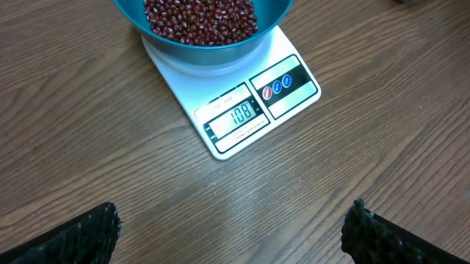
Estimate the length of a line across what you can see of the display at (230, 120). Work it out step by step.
Real size ≈ 5.0 cm
Edge pixels: (214, 131), (252, 107)
Size in the image = √((252 − 214)² + (131 − 107)²) = 45 px
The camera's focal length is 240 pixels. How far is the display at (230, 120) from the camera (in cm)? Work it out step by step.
Distance = focal length × real size / size in the image = 240 × 5.0 / 45 = 26.7 cm
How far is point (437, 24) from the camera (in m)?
0.348
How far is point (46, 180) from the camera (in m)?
0.246
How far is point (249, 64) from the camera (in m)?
0.274
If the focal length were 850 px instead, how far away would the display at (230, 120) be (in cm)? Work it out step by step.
Distance = focal length × real size / size in the image = 850 × 5.0 / 45 = 94.4 cm
